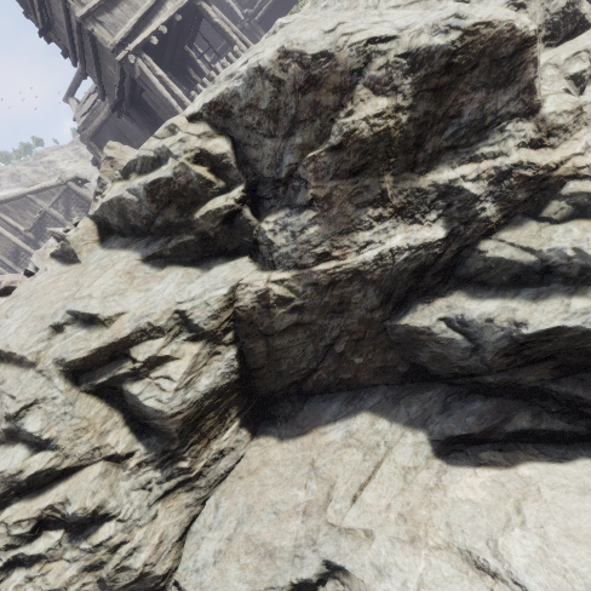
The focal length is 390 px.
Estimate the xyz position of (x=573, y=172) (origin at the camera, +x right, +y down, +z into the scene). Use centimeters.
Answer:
(286, -125, 417)

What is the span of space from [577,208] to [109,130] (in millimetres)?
22608

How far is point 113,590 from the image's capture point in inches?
179

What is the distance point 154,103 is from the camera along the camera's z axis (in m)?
20.7

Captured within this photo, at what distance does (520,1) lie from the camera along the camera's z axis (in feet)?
17.0

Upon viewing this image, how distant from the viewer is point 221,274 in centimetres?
509

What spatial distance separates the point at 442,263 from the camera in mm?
4626

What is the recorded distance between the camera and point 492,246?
14.3ft

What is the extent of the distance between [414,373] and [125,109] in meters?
14.0

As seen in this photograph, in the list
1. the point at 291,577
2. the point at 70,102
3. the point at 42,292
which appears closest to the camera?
the point at 291,577

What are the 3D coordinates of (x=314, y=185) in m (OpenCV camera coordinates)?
(0.21, -1.23, 4.55)

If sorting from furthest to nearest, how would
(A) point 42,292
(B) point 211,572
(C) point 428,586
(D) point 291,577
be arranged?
(A) point 42,292 > (B) point 211,572 > (D) point 291,577 > (C) point 428,586

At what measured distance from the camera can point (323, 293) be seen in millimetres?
4739

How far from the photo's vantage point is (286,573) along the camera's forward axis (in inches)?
174

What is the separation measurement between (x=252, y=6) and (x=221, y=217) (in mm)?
16657

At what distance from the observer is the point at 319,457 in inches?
204

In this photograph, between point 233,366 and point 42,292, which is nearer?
point 233,366

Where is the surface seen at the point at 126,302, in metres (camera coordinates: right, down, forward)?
(-2.17, 0.10, 4.93)

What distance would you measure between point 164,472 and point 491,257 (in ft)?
15.8

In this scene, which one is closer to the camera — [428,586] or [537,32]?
[428,586]

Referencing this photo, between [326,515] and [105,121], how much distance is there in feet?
74.0

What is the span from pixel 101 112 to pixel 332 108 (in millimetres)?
20753

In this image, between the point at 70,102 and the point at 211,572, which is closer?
the point at 211,572
